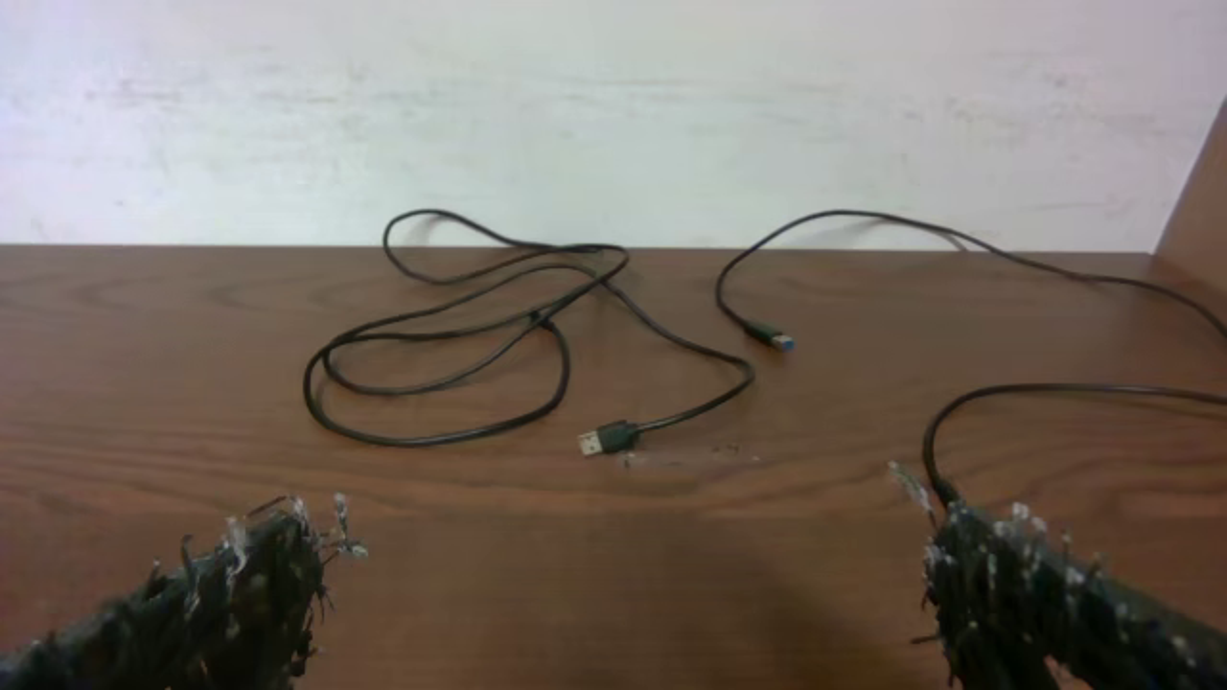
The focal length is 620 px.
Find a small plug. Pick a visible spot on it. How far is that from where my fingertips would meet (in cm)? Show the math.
Where the fingertips would meet: at (606, 571), depth ≈ 9.5 cm
Small plug: at (616, 437), depth ≈ 35.7 cm
Forward = object depth − fingertip depth = 35.7 − 9.5 = 26.2 cm
Right of the fingertips ≈ 0.5 cm
Down from the fingertips ≈ 2.0 cm
Straight-line distance = √(forward² + right² + down²) = √(26.2² + 0.5² + 2.0²) = 26.3 cm
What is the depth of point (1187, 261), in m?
0.587
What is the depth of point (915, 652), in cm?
25.8
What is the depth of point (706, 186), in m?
0.583
